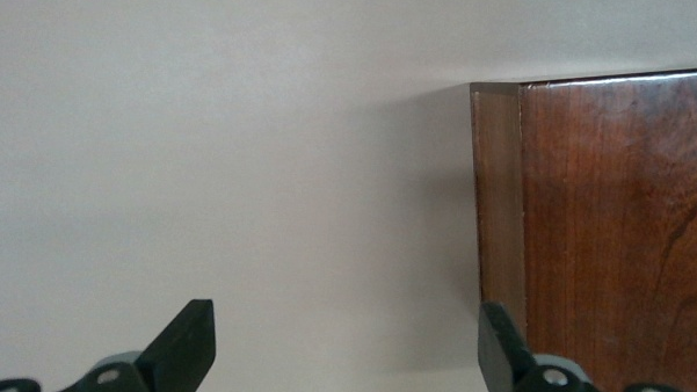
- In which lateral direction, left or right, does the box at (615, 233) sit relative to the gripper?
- Right.
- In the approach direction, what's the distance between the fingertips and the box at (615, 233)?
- Around 0.230m.
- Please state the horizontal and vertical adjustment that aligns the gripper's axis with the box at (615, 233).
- Right: 0.223m, then down: 0.027m.
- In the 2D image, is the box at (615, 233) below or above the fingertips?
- Above.
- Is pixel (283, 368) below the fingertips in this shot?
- Yes.
